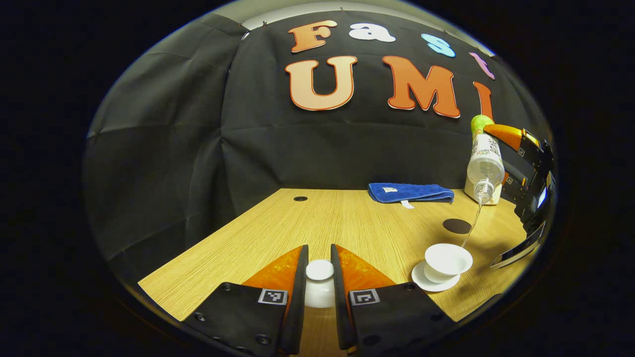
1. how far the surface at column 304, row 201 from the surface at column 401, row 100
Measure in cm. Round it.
62
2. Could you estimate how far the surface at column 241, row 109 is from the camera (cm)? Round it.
59
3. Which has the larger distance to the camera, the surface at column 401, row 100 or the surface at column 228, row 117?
surface at column 228, row 117
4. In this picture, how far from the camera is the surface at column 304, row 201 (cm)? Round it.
60
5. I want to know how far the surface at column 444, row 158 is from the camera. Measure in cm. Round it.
54
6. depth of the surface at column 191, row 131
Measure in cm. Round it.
43
